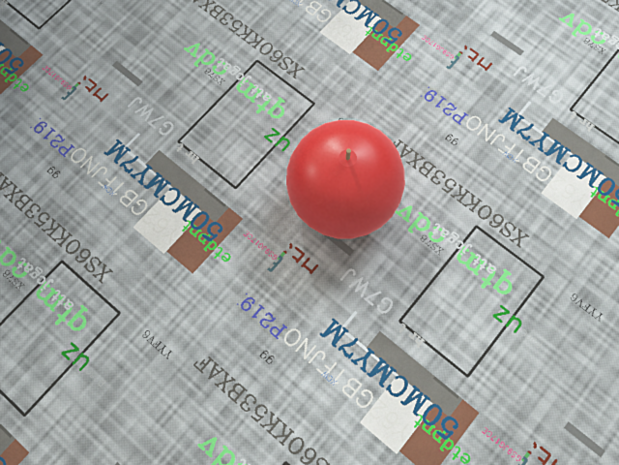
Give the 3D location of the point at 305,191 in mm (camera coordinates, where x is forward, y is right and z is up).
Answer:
(386, -2, 24)

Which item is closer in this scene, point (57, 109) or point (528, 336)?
point (528, 336)

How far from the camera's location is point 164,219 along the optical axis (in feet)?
1.441

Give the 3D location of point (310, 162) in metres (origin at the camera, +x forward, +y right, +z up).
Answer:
(0.384, 0.001, 0.040)

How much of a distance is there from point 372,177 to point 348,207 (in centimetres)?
2.2

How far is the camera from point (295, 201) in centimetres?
39.7

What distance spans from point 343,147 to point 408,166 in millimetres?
82

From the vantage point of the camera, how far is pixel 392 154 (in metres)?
0.391

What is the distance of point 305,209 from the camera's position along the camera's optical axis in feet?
1.287

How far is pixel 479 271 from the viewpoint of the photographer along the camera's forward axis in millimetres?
427

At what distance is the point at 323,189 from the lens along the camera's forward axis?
37.9cm

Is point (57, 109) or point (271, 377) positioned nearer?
point (271, 377)

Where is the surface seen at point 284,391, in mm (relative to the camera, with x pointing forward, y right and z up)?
(407, -15, -96)

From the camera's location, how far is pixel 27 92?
46.7 centimetres

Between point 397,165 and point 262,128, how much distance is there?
111mm

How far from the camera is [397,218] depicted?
0.438m

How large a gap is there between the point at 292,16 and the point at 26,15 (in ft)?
0.628

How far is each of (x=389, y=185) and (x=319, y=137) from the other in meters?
0.049

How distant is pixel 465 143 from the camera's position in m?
0.453

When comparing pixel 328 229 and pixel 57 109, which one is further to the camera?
pixel 57 109
